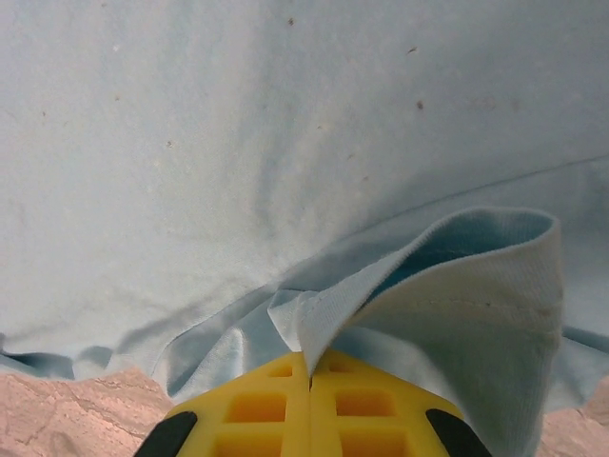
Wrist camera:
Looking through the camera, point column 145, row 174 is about 15.4 centimetres away.
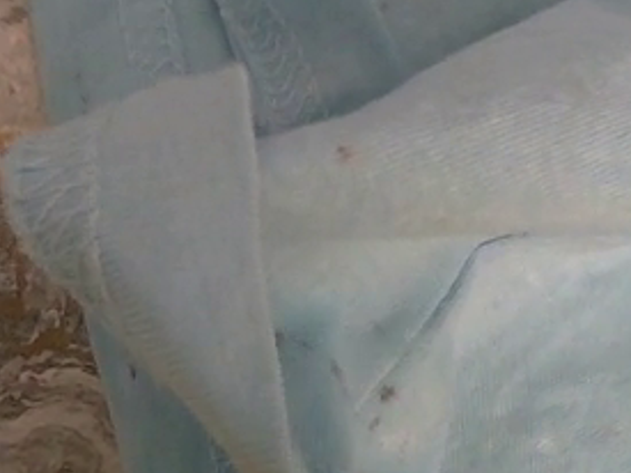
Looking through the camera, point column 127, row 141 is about 9.9 centimetres away.
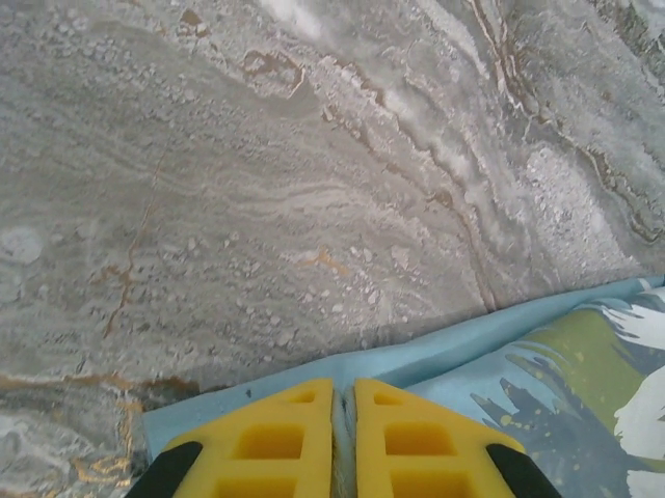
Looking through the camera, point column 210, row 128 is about 13.2 centimetres away.
